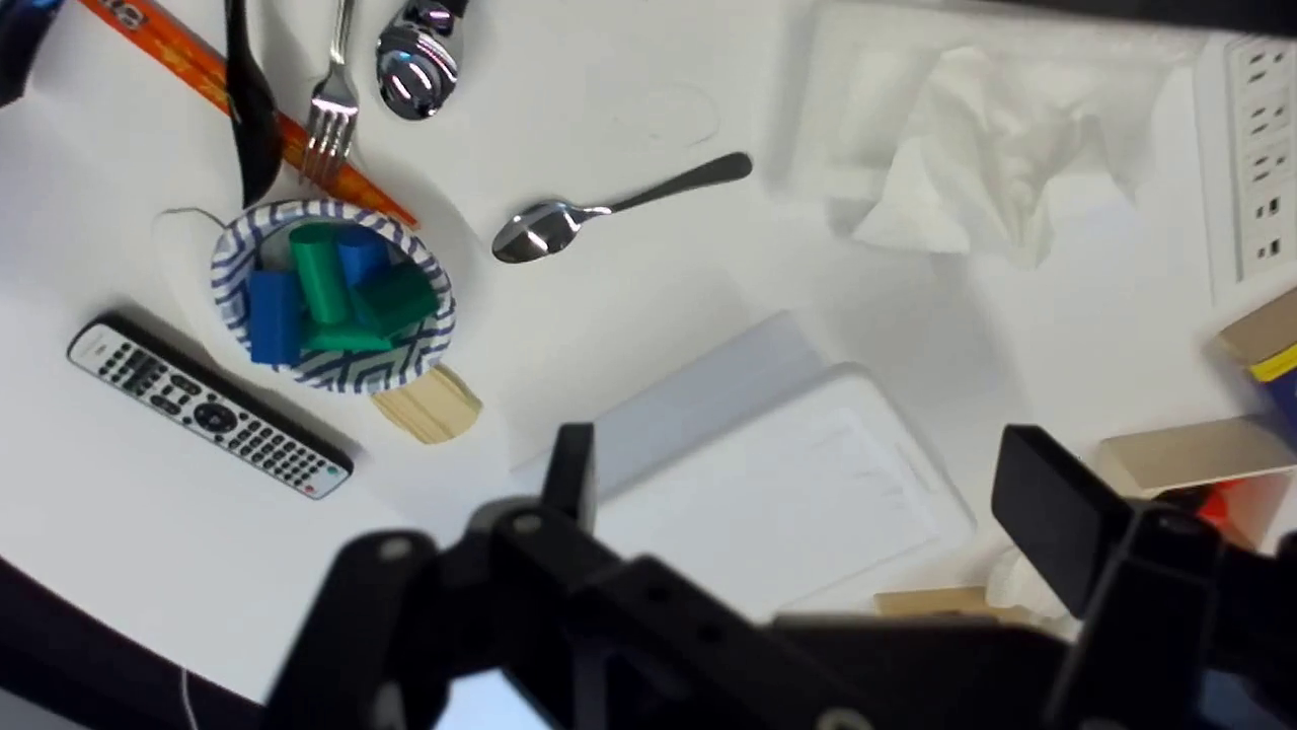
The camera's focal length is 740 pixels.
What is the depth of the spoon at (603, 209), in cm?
49.3
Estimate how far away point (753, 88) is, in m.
0.455
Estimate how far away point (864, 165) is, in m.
0.491
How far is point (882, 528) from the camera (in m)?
0.529
